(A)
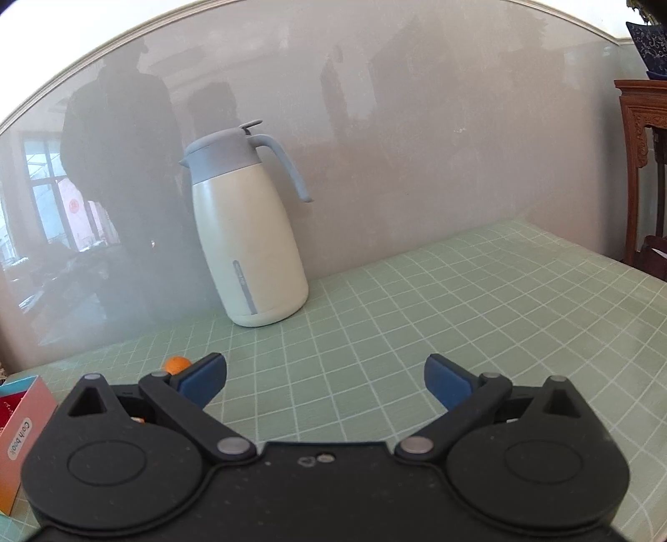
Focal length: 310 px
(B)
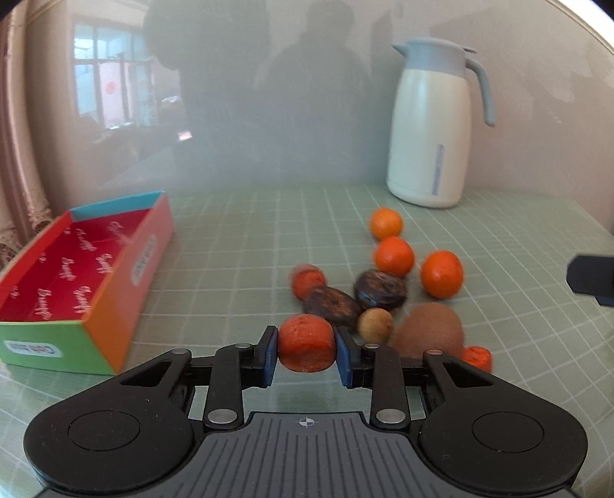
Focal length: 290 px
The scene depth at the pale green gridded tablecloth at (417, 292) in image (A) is 40.4 centimetres.
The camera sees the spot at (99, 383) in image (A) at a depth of 7.1 centimetres.
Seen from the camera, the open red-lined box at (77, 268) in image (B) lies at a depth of 28.4 centimetres.
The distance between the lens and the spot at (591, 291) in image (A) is 28.2 centimetres.
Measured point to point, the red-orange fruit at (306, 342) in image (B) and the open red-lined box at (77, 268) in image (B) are 33.9 centimetres apart.
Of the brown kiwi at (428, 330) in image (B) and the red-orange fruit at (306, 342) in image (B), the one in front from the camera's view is the red-orange fruit.
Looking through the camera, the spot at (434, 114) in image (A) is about 48.3 centimetres away.
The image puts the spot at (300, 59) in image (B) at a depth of 39.2 centimetres.
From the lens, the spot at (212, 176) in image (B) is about 49.4 centimetres away.
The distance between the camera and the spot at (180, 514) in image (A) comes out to 3.6 centimetres.
